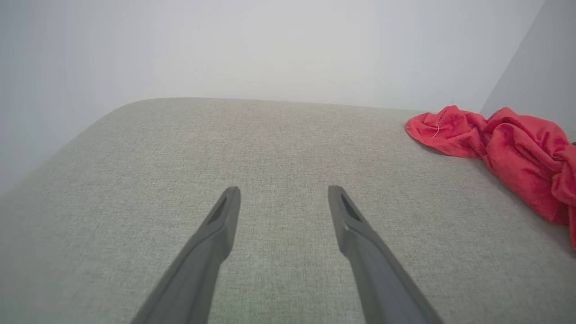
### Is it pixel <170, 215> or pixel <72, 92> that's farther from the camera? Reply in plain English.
Of pixel <170, 215> and pixel <72, 92>, the one with the larger depth is pixel <72, 92>.

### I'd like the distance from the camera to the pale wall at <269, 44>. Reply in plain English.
The distance between the lens and the pale wall at <269, 44> is 54.4 cm.

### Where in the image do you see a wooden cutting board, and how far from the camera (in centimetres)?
I can't answer that: there isn't a wooden cutting board in the photo.

